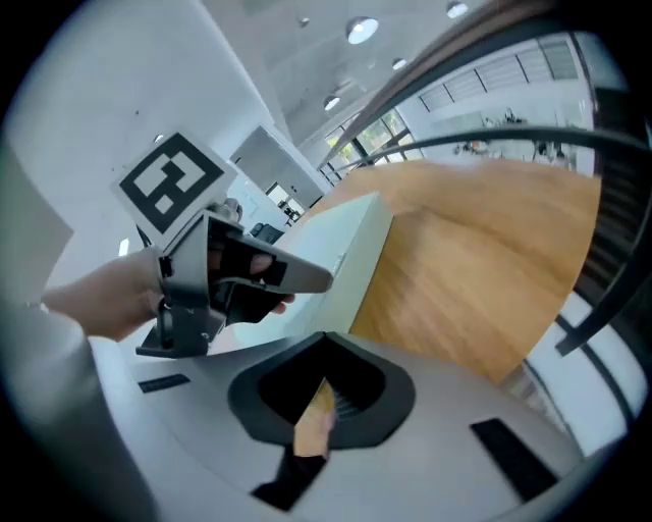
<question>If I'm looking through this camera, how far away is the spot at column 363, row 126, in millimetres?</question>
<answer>631</answer>
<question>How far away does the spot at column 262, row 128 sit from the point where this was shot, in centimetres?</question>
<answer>227.7</answer>
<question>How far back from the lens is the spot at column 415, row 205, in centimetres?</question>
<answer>24.0</answer>
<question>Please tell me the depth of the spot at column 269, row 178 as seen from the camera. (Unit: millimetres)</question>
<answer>4904</answer>
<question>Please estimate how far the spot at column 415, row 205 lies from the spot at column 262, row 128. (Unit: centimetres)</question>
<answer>339.0</answer>
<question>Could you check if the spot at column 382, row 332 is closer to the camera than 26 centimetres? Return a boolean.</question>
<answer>True</answer>
